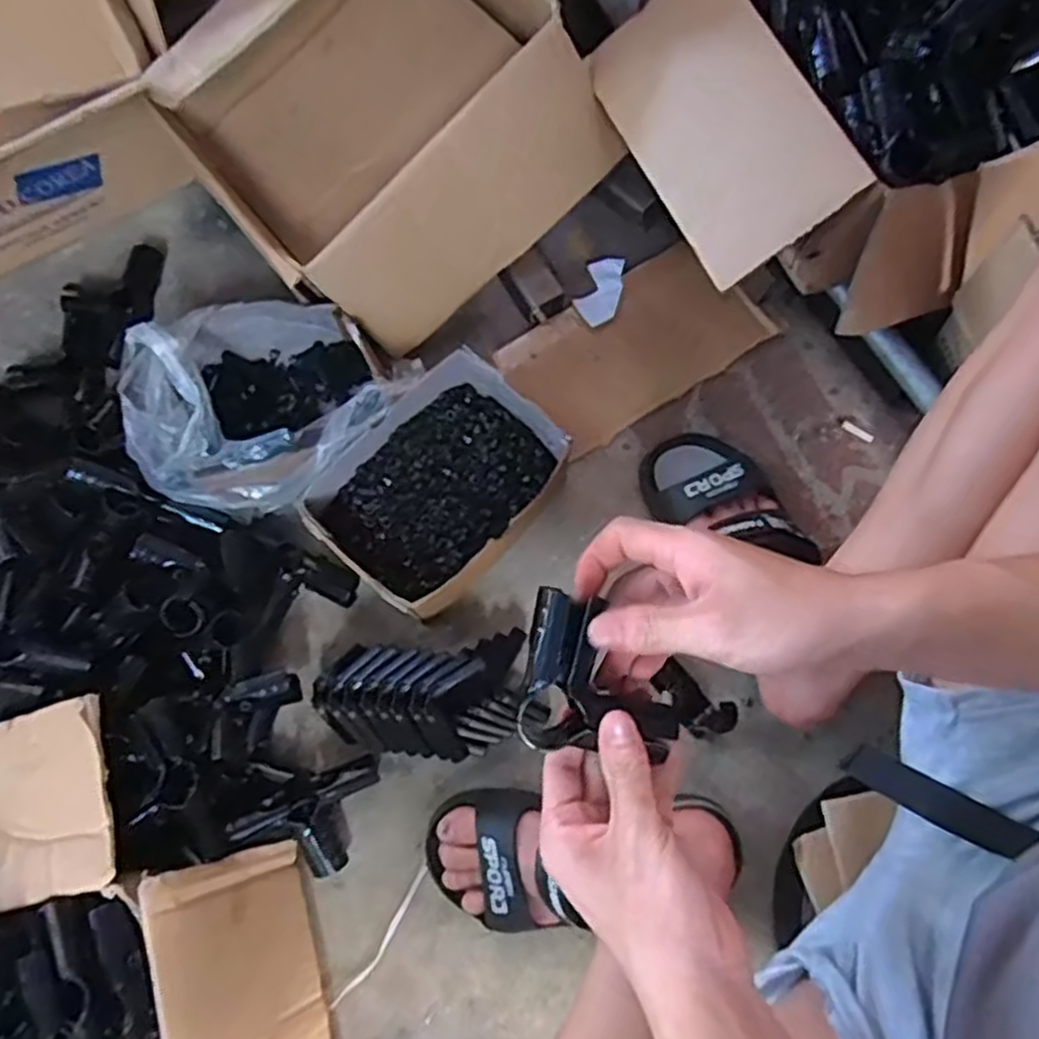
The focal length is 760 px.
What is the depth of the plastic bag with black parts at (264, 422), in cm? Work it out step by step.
Opposite edges: (118, 375), (420, 375)
Actual size: about 27.7 cm
Size in pixels = 420 - 118 = 302 px
Distance from the camera = focal length * actual size / size in pixels = 760 * 27.7 / 302 = 69.7 cm
